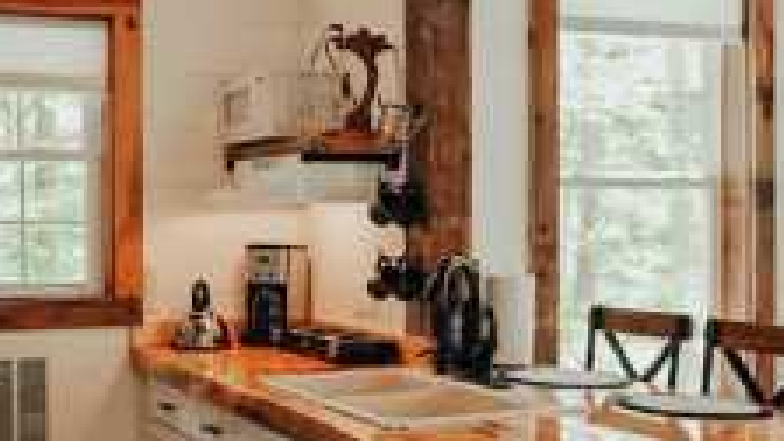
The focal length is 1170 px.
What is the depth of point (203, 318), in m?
4.035
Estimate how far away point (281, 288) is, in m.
4.180
